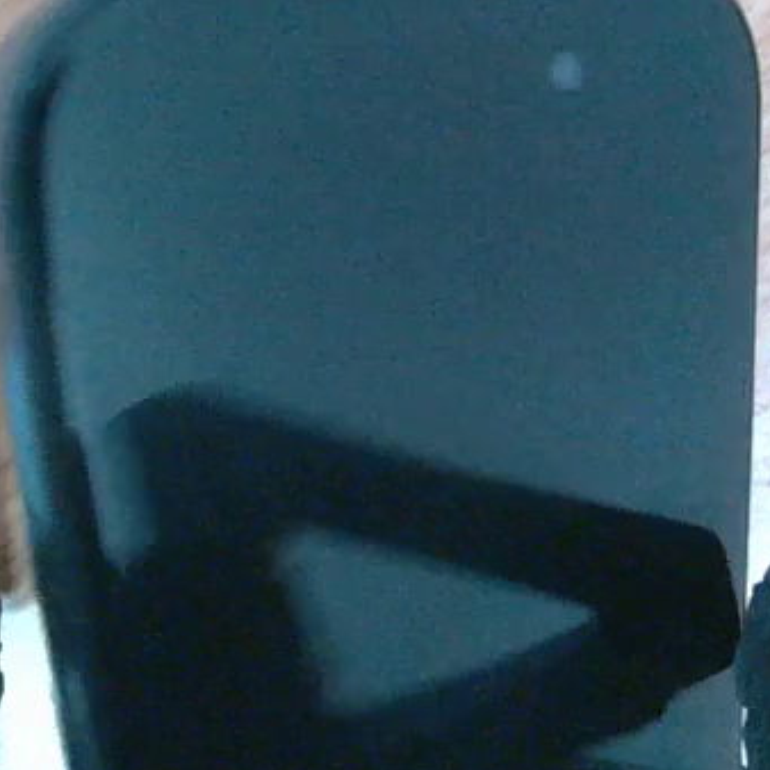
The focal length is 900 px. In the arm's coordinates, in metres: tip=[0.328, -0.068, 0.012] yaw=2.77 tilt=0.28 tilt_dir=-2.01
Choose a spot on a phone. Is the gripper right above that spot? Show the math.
Phone: pixel (420, 208)
Going straight down, the gripper lands at: (374, 588)
Gap right in the picture: about 0.006 m
Gap up in the picture: about 0.041 m
Picture right, in the arm's axes = (cos(yaw), sin(yaw)) = (cos(2.77), sin(2.77)) = (-0.932, 0.363)
Picture up, in the arm's axes = (-sin(yaw), cos(yaw)) = (-0.363, -0.932)
Move = gap right * picture right + gap up * picture up = 0.006 * (-0.932, 0.363) + 0.041 * (-0.363, -0.932) = (-0.020, -0.036) m
New position = tip + move = (0.328, -0.068) + (-0.020, -0.036) = (0.308, -0.104) m
Distance to move = sqrt((-0.020)^2 + (-0.036)^2) = 0.041 m
Lined up (within 0.02 m)? 0.041 >= 0.02, so no
